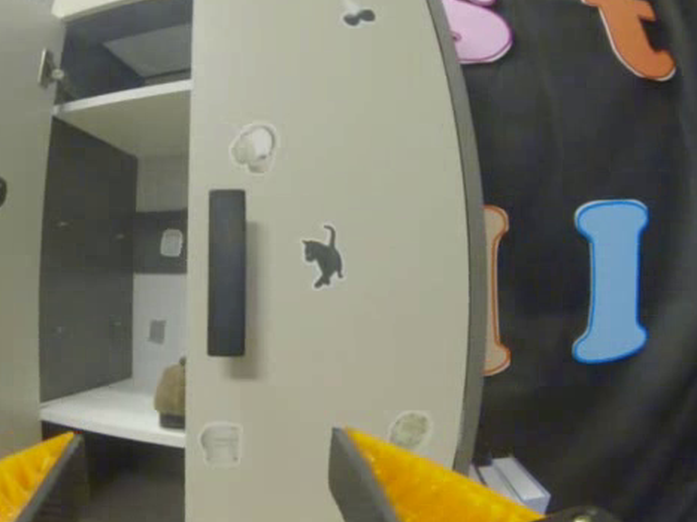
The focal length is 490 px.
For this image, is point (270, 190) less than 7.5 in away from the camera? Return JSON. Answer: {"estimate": false}
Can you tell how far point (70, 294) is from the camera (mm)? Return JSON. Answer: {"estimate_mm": 565}
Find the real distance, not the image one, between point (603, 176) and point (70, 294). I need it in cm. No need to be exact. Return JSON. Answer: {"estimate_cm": 90}
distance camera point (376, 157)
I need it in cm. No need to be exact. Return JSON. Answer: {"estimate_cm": 43}
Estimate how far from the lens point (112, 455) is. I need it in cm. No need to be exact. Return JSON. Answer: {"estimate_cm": 65}
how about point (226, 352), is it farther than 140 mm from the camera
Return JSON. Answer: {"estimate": true}
